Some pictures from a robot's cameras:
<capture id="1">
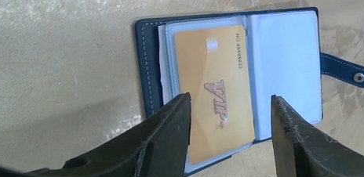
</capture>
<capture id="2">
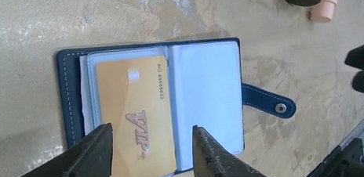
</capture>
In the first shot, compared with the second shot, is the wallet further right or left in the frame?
right
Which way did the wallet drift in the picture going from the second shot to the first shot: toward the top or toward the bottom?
toward the top
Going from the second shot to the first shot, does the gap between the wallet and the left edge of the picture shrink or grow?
grow
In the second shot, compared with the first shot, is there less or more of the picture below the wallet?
less
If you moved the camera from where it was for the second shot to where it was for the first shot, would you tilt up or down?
down
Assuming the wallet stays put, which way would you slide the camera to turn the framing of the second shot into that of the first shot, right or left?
left
